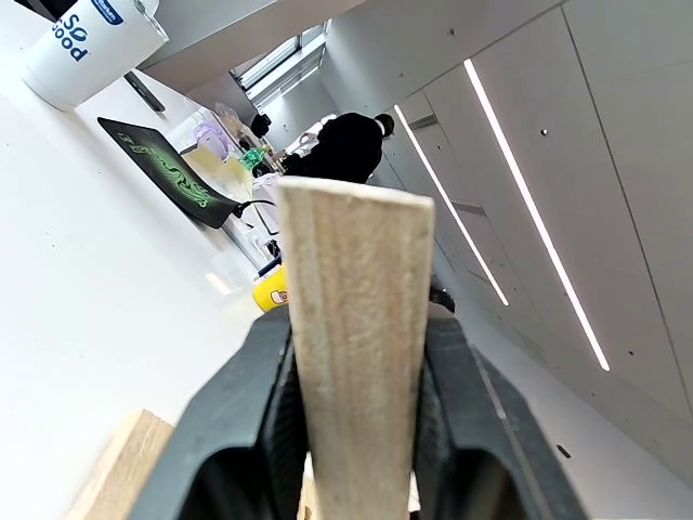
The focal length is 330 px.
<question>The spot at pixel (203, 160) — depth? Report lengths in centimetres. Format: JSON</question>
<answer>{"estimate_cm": 82}</answer>
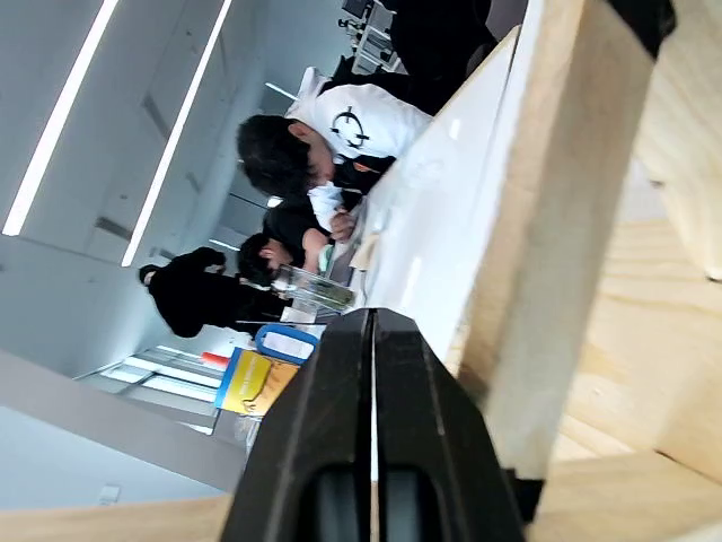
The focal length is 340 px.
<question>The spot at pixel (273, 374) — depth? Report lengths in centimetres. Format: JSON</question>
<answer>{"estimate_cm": 45}</answer>
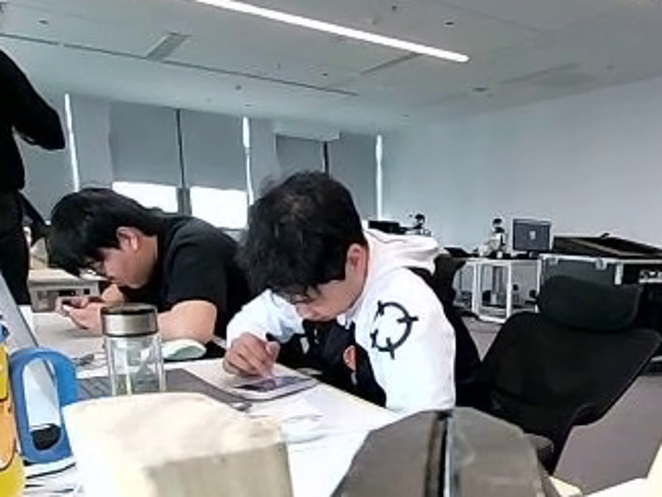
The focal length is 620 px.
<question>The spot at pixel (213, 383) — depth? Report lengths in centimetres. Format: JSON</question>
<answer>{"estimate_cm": 113}</answer>
